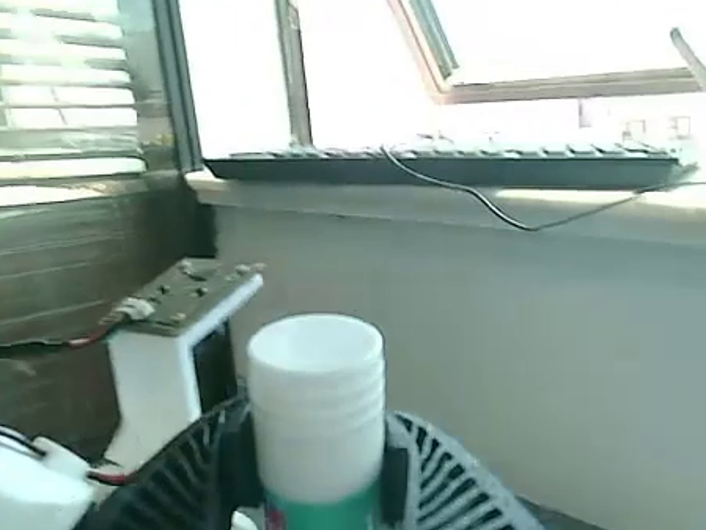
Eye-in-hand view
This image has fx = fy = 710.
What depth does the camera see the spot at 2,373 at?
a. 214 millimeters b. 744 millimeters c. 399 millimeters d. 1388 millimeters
b.
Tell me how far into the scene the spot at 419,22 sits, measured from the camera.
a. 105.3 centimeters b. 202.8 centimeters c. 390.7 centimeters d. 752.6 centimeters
a.
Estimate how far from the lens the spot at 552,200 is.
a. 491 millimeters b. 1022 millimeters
a.
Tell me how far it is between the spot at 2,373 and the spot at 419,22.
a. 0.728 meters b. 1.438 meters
a.
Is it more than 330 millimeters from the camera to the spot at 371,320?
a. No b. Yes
b.
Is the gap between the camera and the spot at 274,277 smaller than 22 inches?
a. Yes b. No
b.
